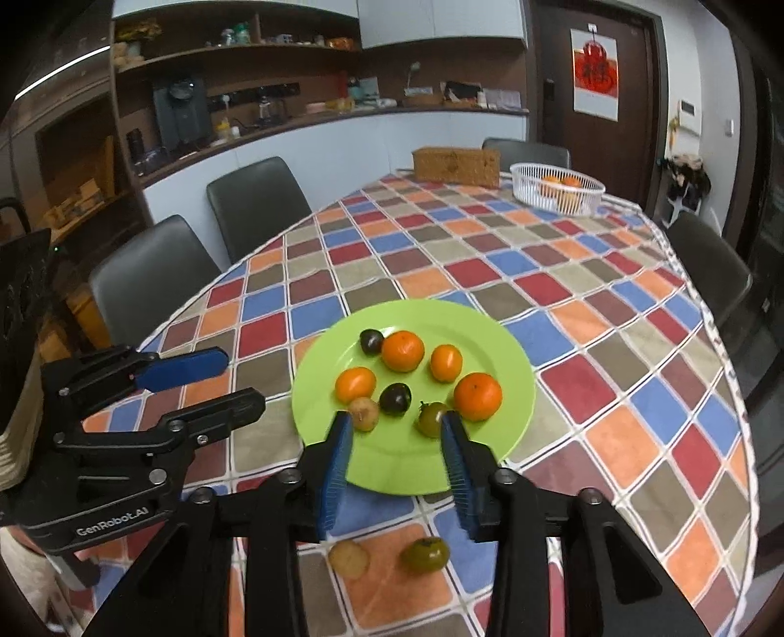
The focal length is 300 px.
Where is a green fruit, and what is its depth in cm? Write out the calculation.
Location: (431, 412)
Endpoints: (427, 436), (435, 402)
Span in pixels = √((435 - 427)² + (436 - 402)²) = 35 px
Physical span ≈ 2.8 cm
Depth = focal length · physical span / span in pixels = 300 · 2.8 / 35 = 24.0 cm
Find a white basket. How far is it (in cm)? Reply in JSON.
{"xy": [548, 195], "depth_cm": 59.6}
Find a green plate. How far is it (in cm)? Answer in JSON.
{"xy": [393, 458], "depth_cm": 21.9}
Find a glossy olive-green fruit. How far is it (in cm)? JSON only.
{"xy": [423, 556], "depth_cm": 15.3}
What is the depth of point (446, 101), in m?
1.483
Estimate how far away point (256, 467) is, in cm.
22.9
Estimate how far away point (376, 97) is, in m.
1.728
